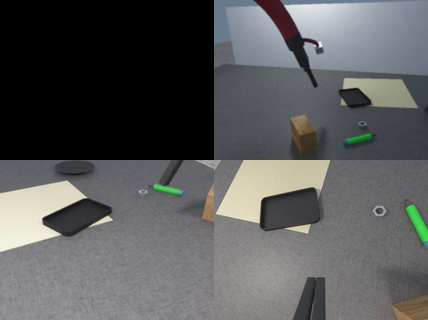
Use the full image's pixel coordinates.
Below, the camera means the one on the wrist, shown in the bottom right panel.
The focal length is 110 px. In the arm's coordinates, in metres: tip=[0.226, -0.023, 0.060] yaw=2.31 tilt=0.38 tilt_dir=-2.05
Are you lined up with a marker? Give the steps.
Marker: at (417, 222)
Going straight down, the gripper lands at: (327, 276)
Error right in the picture ≈ 0.194 m
Error up in the picture ≈ 0.112 m
Picture right, in the arm's axes = (cos(yaw), sin(yaw)) = (cos(2.31), sin(2.31)) = (-0.674, 0.739)
Picture up, in the arm's axes = (-sin(yaw), cos(yaw)) = (-0.739, -0.674)
Move = error right * picture right + error up * picture up = 0.194 * (-0.674, 0.739) + 0.112 * (-0.739, -0.674) = (-0.214, 0.068) m
Target = tip + move = (0.226, -0.023) + (-0.214, 0.068) = (0.012, 0.045) m
Distance to move = sqrt((-0.214)^2 + 0.068^2) = 0.225 m
Lined up (within 0.02 m)? 0.225 >= 0.02, so no
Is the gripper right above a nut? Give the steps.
Nut: at (380, 210)
Going straight down, the gripper lands at: (327, 276)
Error right in the picture ≈ 0.130 m
Error up in the picture ≈ 0.153 m
Picture right, in the arm's axes = (cos(yaw), sin(yaw)) = (cos(2.31), sin(2.31)) = (-0.674, 0.739)
Picture up, in the arm's axes = (-sin(yaw), cos(yaw)) = (-0.739, -0.674)
Move = error right * picture right + error up * picture up = 0.130 * (-0.674, 0.739) + 0.153 * (-0.739, -0.674) = (-0.201, -0.007) m
Target = tip + move = (0.226, -0.023) + (-0.201, -0.007) = (0.025, -0.030) m
Distance to move = sqrt((-0.201)^2 + (-0.007)^2) = 0.201 m
Lined up (within 0.02 m)? 0.201 >= 0.02, so no
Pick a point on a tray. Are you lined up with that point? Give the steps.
Tray: at (289, 209)
Going straight down, the gripper lands at: (327, 276)
Error right in the picture ≈ -0.103 m
Error up in the picture ≈ 0.176 m
Picture right, in the arm's axes = (cos(yaw), sin(yaw)) = (cos(2.31), sin(2.31)) = (-0.674, 0.739)
Picture up, in the arm's axes = (-sin(yaw), cos(yaw)) = (-0.739, -0.674)
Move = error right * picture right + error up * picture up = -0.103 * (-0.674, 0.739) + 0.176 * (-0.739, -0.674) = (-0.061, -0.195) m
Target = tip + move = (0.226, -0.023) + (-0.061, -0.195) = (0.165, -0.218) m
Distance to move = sqrt((-0.061)^2 + (-0.195)^2) = 0.204 m
Lined up (within 0.02 m)? 0.204 >= 0.02, so no
